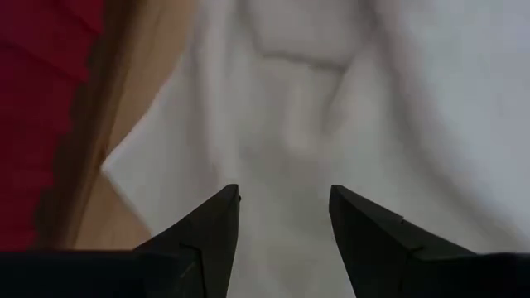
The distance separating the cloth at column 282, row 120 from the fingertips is 76 mm.
